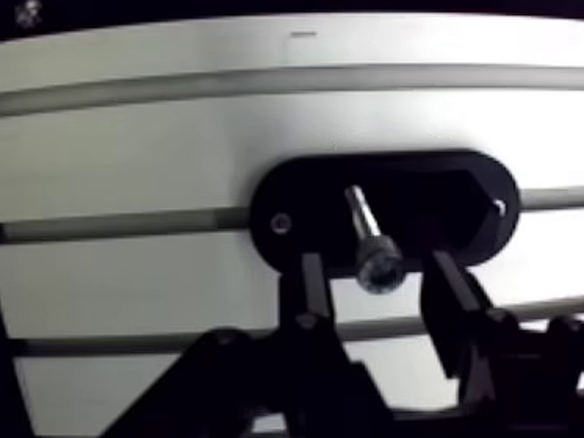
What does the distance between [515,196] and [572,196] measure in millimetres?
41

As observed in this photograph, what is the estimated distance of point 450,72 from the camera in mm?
223

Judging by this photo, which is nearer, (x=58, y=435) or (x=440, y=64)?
(x=440, y=64)

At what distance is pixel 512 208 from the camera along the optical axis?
221 millimetres

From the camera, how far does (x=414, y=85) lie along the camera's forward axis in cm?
22.2

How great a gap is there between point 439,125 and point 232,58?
3.20 inches

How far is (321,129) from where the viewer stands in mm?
219

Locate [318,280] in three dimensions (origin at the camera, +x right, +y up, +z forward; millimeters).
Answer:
(7, -16, 160)

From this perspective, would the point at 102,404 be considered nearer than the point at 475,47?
No

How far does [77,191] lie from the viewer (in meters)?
0.216

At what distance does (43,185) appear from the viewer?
215 millimetres

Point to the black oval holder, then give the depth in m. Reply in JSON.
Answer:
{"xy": [443, 197], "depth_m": 0.218}

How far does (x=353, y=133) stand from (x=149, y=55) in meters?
0.080

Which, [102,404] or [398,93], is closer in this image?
[398,93]

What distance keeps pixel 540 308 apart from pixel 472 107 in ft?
0.318

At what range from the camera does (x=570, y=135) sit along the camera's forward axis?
22.8cm

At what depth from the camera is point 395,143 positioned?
0.223m

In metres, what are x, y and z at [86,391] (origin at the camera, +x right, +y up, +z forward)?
(-0.087, -0.074, 0.238)
